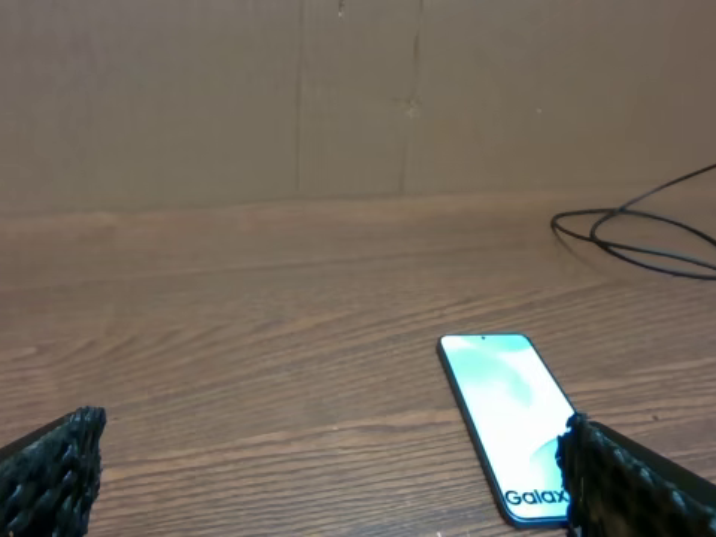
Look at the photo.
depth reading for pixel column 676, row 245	59.6 centimetres
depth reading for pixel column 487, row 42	61.2 centimetres
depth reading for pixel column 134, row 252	48.2 centimetres
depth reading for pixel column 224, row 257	48.9 centimetres
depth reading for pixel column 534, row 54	63.8 centimetres
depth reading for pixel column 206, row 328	38.5 centimetres
